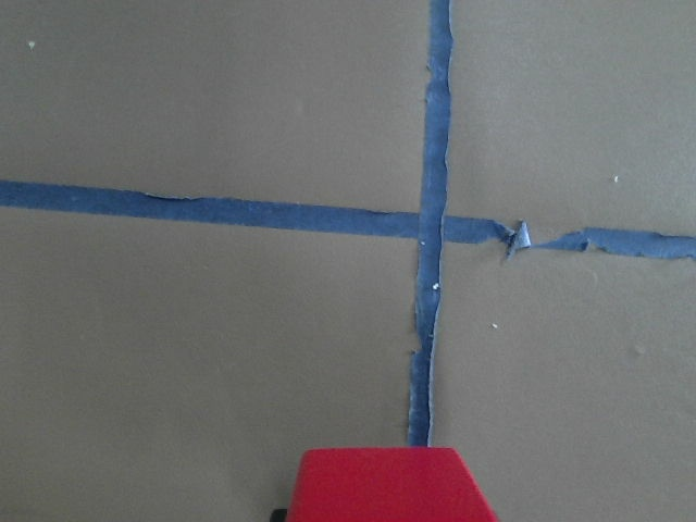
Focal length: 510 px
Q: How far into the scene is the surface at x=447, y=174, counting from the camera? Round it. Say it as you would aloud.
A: Nineteen centimetres.
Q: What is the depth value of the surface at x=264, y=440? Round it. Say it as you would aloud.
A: Eighteen centimetres.
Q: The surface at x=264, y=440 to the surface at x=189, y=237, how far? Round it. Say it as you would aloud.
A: Eight centimetres.
